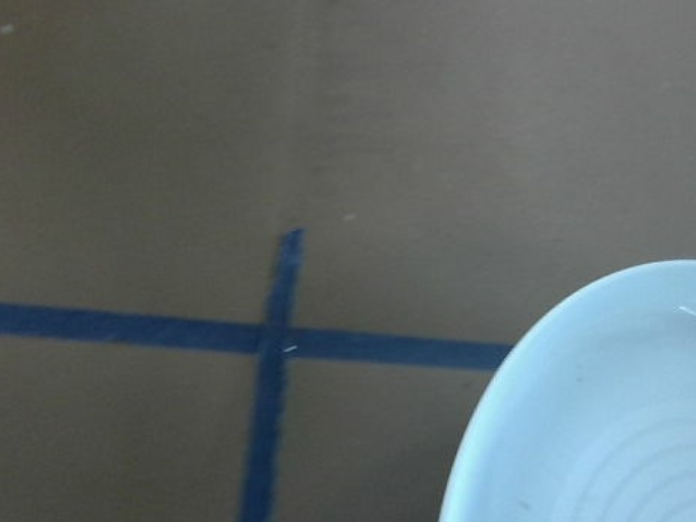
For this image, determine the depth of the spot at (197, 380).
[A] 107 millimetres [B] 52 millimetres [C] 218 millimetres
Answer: C
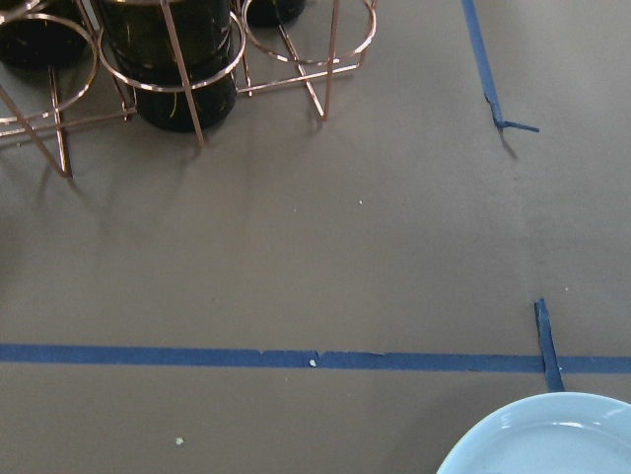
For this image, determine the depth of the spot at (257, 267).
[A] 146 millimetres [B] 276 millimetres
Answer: B
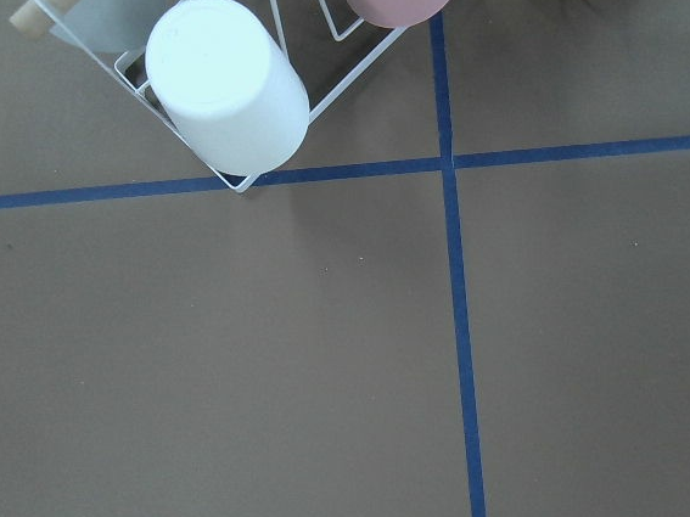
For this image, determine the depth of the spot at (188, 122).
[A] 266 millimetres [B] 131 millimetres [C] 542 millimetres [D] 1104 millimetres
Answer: A
